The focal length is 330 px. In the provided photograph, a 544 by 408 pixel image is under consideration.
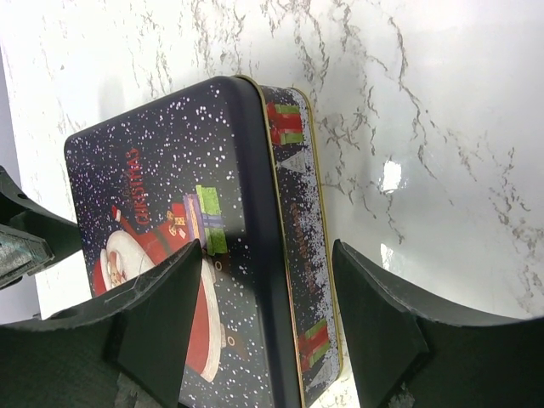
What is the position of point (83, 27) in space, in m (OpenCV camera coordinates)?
(-0.192, -0.183, 0.339)

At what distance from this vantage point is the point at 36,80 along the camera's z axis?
1.534 ft

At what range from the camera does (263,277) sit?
5.36 inches

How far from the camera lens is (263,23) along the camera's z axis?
0.609ft

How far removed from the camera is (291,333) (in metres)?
0.146

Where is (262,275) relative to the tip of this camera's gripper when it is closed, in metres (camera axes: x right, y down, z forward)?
(-0.001, 0.008, -0.013)

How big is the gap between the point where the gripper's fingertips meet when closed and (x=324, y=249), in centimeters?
3.3

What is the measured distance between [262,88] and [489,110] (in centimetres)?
8.8

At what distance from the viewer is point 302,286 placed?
0.152 metres

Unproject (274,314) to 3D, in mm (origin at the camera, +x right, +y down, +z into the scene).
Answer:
(2, 46, 138)

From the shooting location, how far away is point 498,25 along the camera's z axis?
117 millimetres

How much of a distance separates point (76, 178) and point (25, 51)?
401 mm

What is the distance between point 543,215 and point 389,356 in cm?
8.4

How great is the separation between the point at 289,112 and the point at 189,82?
0.393 feet

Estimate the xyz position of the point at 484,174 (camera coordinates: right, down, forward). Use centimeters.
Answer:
(8.3, -1.2, 12.7)

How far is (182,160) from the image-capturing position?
15.2 cm

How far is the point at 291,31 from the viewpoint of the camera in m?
0.174

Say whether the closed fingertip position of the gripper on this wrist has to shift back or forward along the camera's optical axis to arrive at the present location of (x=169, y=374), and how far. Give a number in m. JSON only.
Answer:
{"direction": "back", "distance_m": 0.047}

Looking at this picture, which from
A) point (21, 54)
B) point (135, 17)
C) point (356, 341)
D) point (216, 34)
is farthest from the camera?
point (21, 54)

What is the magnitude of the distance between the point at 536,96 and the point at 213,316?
6.09 inches

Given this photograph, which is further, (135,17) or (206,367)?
(135,17)

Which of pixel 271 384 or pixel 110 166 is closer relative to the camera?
pixel 271 384

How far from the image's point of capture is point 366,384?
101 millimetres

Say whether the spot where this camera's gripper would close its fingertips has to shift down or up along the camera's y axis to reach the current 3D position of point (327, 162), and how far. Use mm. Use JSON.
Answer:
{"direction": "up", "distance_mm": 43}

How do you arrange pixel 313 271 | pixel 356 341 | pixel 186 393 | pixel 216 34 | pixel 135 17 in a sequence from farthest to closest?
pixel 135 17
pixel 216 34
pixel 186 393
pixel 313 271
pixel 356 341

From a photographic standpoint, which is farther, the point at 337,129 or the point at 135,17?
the point at 135,17

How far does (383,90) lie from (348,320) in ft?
0.326
